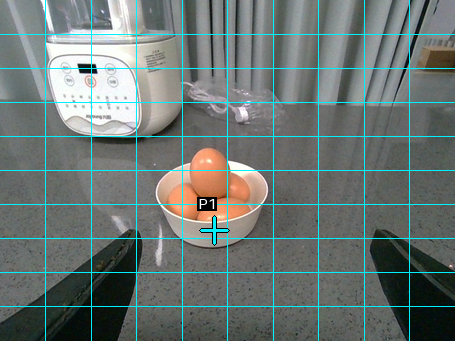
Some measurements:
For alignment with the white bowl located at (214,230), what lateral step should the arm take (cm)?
2.1cm left
